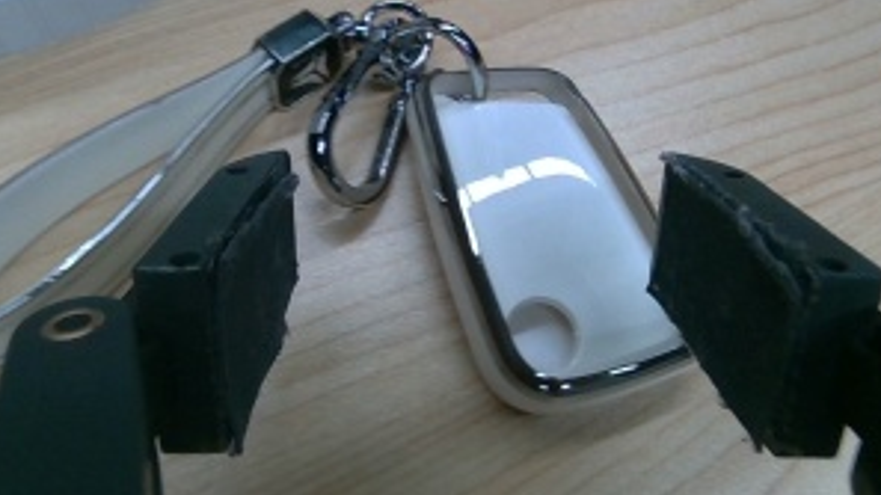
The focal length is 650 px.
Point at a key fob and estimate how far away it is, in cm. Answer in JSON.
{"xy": [535, 200], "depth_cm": 11.9}
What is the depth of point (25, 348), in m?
0.060
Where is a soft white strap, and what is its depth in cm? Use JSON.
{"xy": [191, 125], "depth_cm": 12.7}
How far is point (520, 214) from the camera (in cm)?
11.7
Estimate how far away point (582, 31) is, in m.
0.159
